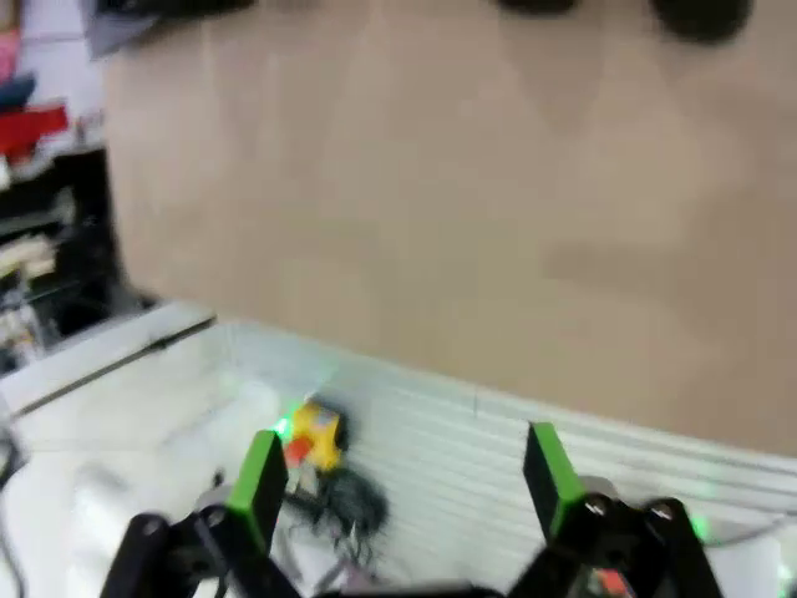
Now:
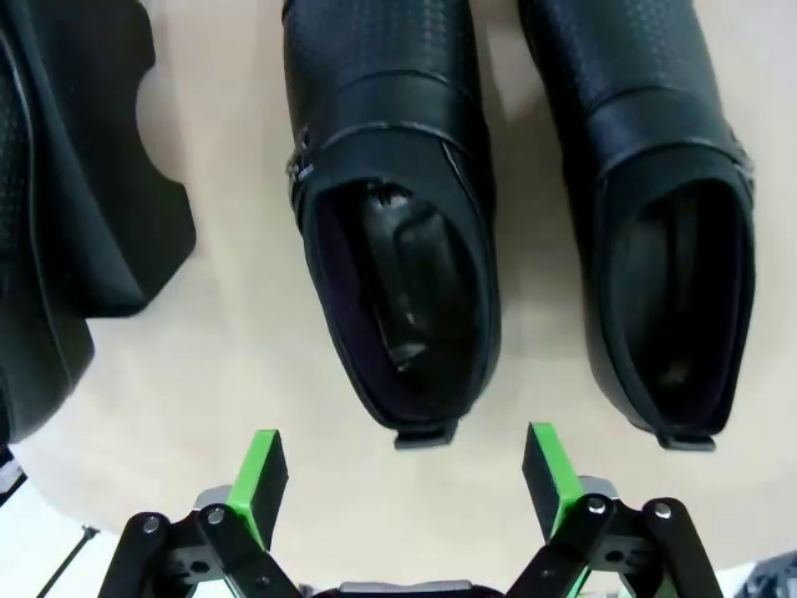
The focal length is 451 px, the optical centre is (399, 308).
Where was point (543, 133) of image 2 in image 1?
out of view
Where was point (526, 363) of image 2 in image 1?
[608, 49]
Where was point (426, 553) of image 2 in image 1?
[485, 301]
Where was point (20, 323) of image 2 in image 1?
out of view
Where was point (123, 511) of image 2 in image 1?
[200, 260]
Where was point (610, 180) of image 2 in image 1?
out of view
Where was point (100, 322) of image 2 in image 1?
[259, 33]
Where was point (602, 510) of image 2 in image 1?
on the gripper
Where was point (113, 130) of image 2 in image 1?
out of view
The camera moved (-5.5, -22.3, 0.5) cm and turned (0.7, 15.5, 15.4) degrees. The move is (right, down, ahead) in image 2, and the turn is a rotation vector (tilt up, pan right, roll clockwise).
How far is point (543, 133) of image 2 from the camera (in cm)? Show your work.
In image 1: out of view, so can't triangulate
Estimated depth ≈ 20.4 cm
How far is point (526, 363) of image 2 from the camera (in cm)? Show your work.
In image 1: (608, 49)
Lens distortion: too large to triangulate
Estimated depth ≈ 26.0 cm
